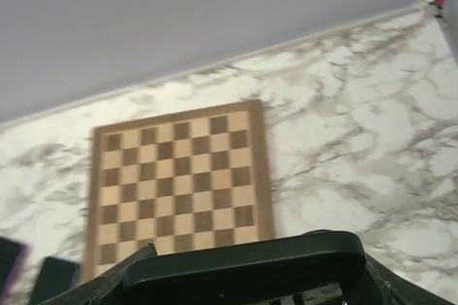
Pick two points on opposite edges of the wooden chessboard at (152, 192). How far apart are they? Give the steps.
Actual size ≈ 28.2 cm
Endpoints: (89, 204), (268, 173)
Size in the image = √((268 − 89)² + (204 − 173)²) = 182 px
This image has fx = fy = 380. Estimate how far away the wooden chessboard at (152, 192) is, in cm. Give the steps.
Depth = focal length × actual size ÷ size in the image = 380 × 28.2 ÷ 182 = 58.9 cm
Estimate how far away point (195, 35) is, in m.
0.62
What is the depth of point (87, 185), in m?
0.63
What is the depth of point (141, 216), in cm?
56.9
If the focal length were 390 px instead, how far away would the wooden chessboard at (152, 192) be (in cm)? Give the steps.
Depth = focal length × actual size ÷ size in the image = 390 × 28.2 ÷ 182 = 60.4 cm
